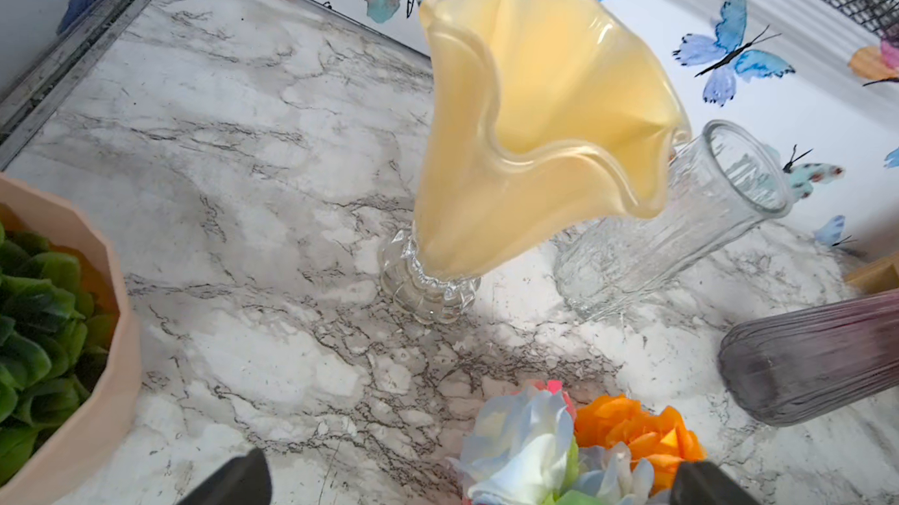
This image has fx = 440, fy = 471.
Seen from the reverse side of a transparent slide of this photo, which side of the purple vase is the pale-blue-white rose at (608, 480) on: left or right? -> right
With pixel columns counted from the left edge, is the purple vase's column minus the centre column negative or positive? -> positive
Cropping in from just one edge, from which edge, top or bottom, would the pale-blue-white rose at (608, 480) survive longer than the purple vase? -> top
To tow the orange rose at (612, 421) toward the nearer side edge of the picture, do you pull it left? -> no
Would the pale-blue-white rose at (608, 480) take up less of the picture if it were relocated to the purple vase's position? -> yes
